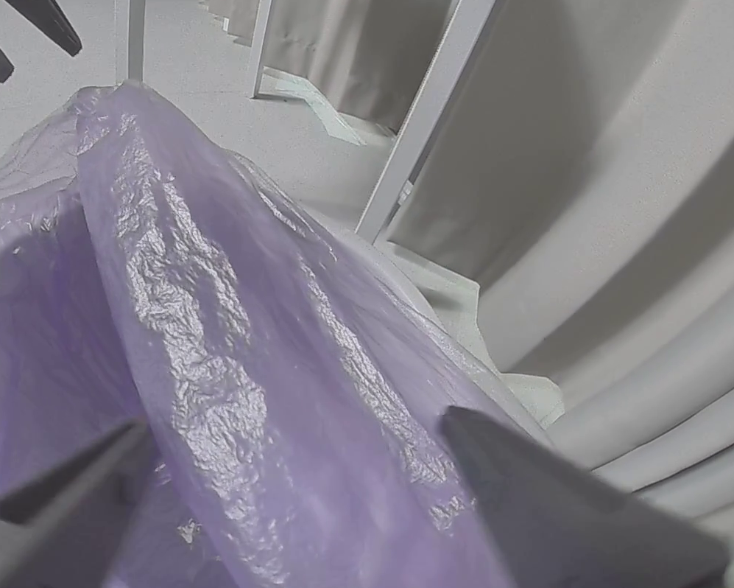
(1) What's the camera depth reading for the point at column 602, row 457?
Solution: The camera sees the point at column 602, row 457 at a depth of 14.8 inches.
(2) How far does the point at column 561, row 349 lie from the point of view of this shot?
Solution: The point at column 561, row 349 has a depth from the camera of 16.9 inches.
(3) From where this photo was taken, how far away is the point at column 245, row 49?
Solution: Seen from the camera, the point at column 245, row 49 lies at a depth of 32.4 inches.
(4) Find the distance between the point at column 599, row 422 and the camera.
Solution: In camera coordinates, the point at column 599, row 422 has a depth of 14.6 inches.
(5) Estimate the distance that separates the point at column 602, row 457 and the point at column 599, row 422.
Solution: The Euclidean distance from the point at column 602, row 457 to the point at column 599, row 422 measures 1.7 inches.
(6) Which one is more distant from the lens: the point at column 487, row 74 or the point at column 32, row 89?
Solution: Measured from the camera, the farther of the point at column 487, row 74 and the point at column 32, row 89 is the point at column 32, row 89.
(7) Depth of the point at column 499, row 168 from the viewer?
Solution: Looking through the camera, the point at column 499, row 168 is about 16.7 inches away.
